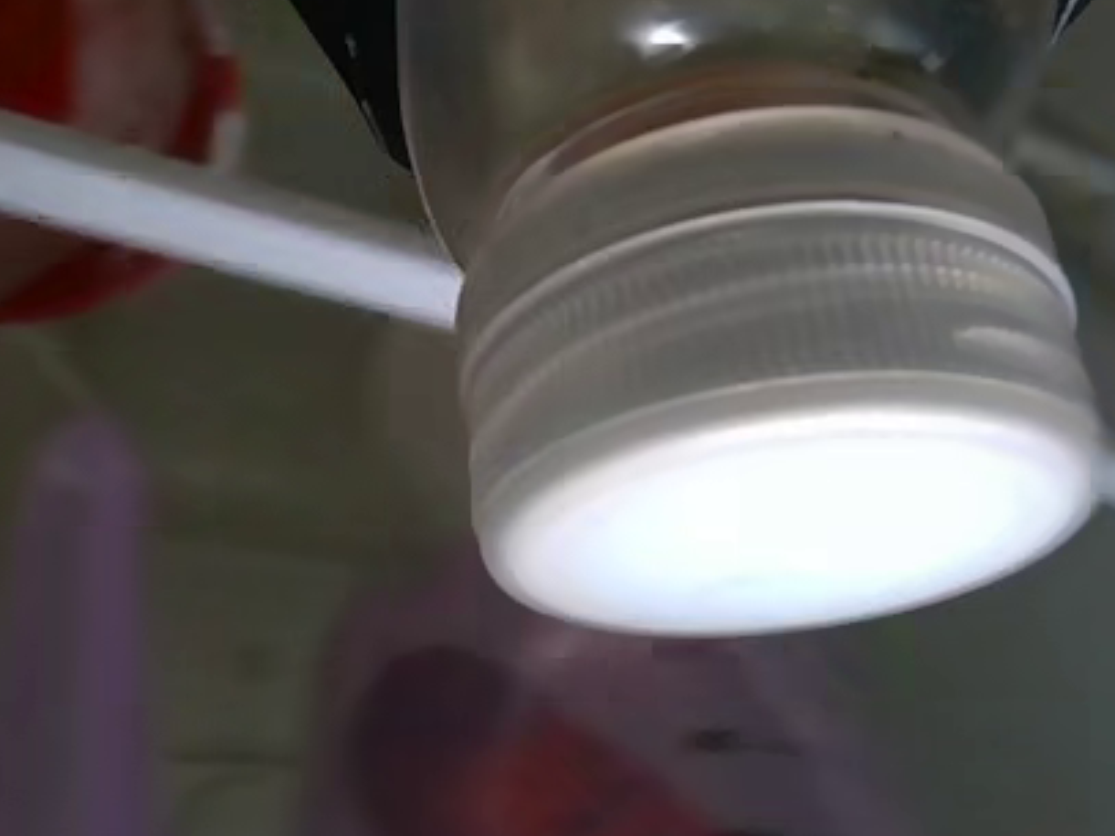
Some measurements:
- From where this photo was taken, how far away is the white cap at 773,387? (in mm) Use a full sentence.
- Measured from the camera, the white cap at 773,387 is 55 mm away.
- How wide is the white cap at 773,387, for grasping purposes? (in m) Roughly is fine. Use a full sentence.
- A gripper closing on the white cap at 773,387 needs an opening of about 0.04 m.
